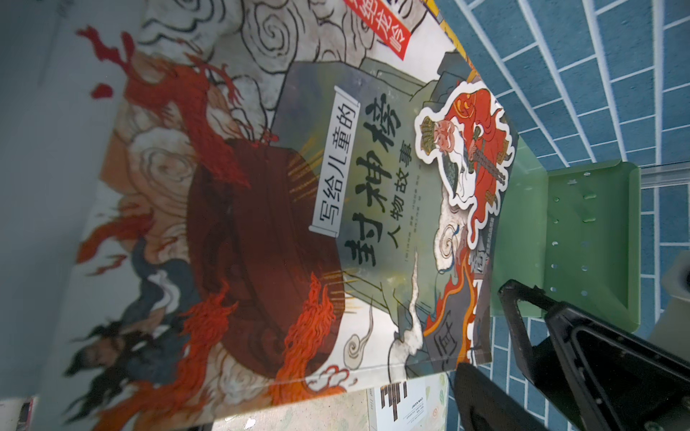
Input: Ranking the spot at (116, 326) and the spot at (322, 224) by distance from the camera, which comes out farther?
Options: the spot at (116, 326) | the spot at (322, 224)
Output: the spot at (322, 224)
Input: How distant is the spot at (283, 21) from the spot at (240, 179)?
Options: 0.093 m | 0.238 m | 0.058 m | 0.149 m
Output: 0.058 m
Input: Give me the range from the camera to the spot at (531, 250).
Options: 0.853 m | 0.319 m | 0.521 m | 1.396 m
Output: 0.319 m
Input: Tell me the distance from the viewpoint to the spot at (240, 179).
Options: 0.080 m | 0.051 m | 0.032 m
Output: 0.080 m
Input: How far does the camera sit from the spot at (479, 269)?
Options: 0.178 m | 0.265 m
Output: 0.178 m
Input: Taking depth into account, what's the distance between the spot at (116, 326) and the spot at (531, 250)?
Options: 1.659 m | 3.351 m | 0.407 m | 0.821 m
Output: 0.407 m
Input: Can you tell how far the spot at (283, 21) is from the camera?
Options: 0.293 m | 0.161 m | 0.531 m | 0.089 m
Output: 0.089 m
